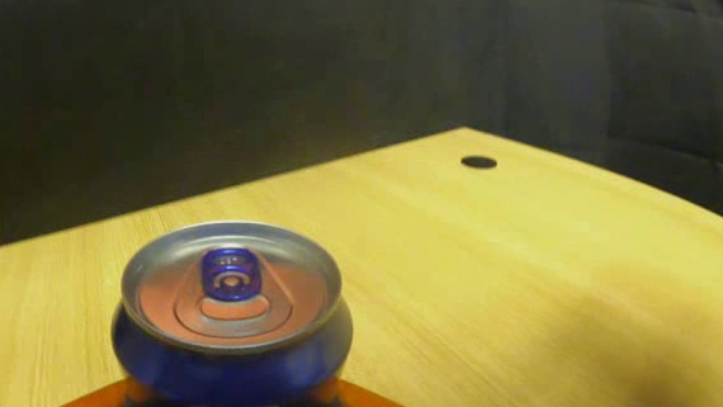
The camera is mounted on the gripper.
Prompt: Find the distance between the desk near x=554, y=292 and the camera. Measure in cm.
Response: Depth: 33.7 centimetres.

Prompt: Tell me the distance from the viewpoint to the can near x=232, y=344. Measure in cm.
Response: That's 8.0 centimetres.

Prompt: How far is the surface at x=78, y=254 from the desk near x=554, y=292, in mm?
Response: Around 500 millimetres.

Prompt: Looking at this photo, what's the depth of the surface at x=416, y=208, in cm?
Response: It's 48.6 centimetres away.

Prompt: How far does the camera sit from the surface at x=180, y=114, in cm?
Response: Roughly 42.5 centimetres.

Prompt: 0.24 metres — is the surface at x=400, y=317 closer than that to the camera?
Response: No

